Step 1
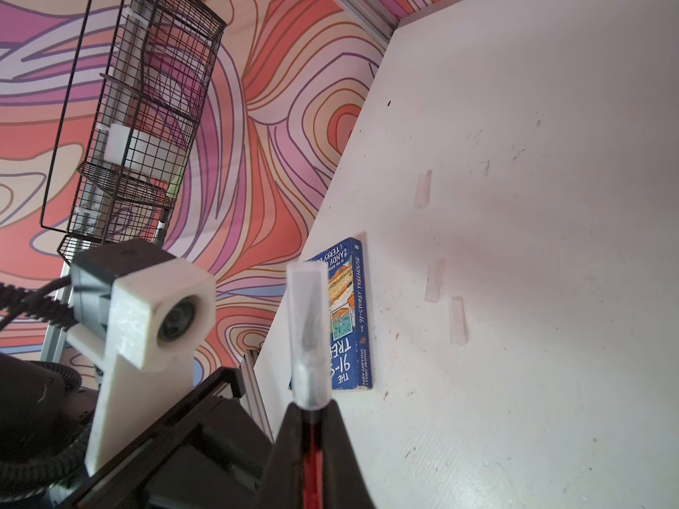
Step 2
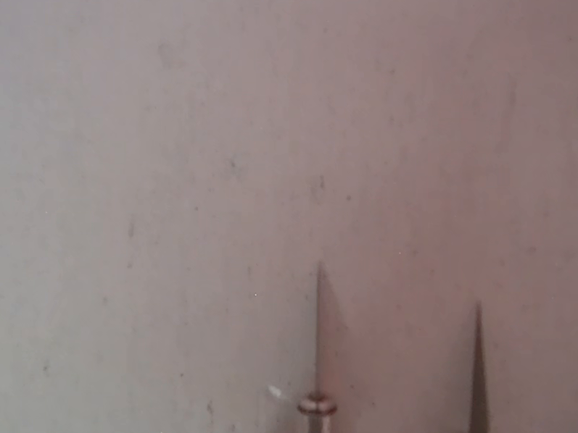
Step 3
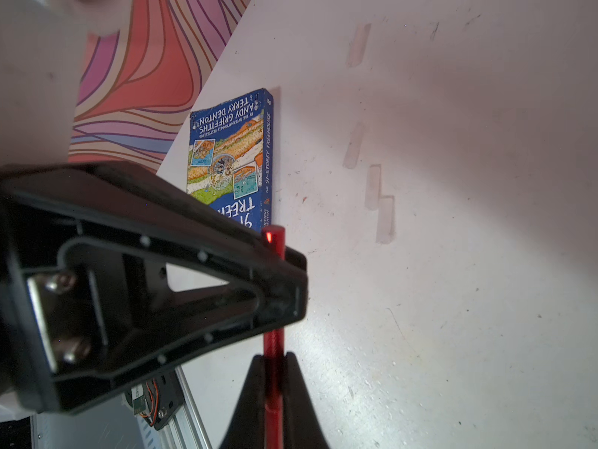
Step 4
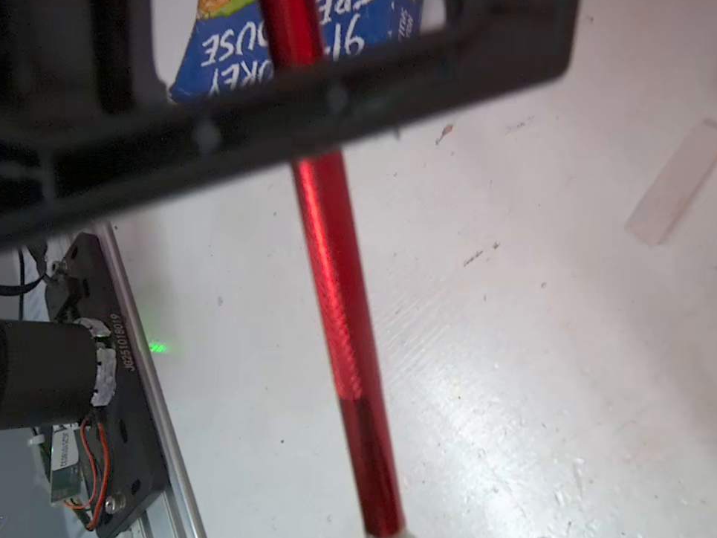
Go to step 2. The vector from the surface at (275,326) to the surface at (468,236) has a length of 4.1 cm.
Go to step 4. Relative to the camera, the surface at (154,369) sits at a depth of 34.6 cm.
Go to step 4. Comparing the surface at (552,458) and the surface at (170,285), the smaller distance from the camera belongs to the surface at (552,458).
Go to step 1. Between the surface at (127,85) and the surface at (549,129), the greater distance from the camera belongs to the surface at (127,85).
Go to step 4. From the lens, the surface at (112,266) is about 39.4 cm away.
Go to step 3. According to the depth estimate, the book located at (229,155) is 33.8 cm from the camera.
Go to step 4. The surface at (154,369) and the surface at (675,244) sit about 31.1 cm from each other.
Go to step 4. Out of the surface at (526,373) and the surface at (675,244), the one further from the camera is the surface at (526,373).
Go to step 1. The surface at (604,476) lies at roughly 19.8 cm from the camera.
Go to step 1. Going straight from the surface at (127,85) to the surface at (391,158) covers 40.7 cm.
